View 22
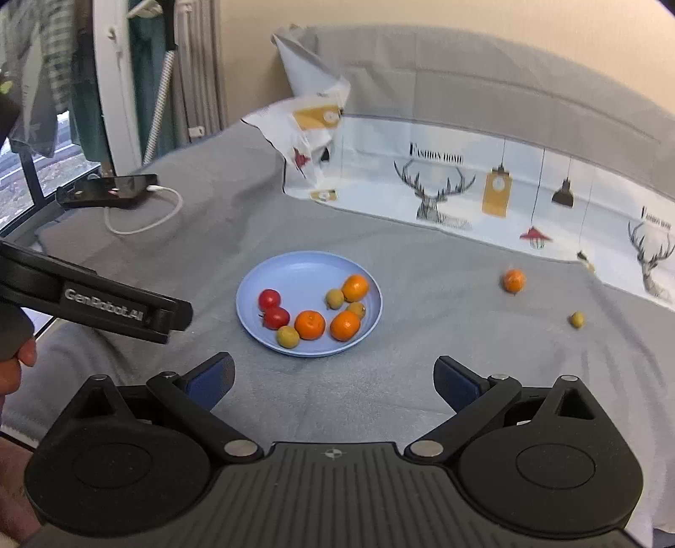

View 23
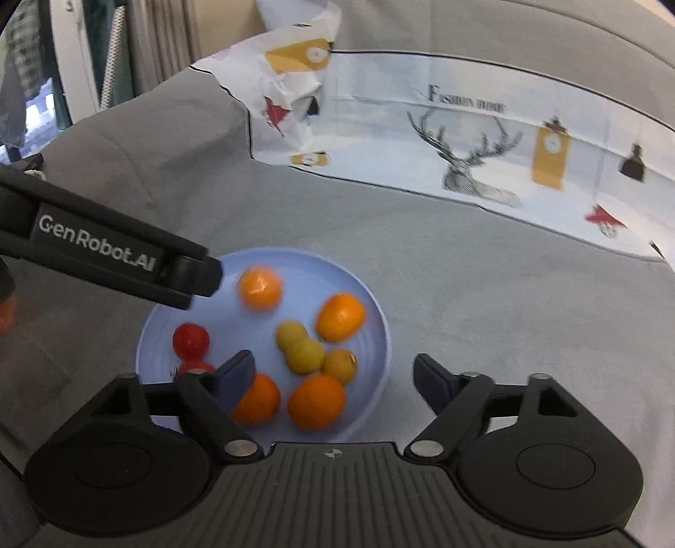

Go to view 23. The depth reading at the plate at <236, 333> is 24.9 centimeters.
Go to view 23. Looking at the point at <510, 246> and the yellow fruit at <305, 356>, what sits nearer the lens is the yellow fruit at <305, 356>.
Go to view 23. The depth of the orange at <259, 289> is 24.3 centimeters.
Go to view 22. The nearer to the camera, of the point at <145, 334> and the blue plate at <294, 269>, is the point at <145, 334>.
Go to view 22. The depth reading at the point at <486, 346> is 38.7 centimeters.
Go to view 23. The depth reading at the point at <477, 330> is 25.3 centimeters.
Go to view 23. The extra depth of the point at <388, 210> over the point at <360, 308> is 13.6 centimeters.
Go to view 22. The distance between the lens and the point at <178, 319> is 14.1 centimeters.
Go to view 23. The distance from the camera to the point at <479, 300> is 27.7 centimeters.
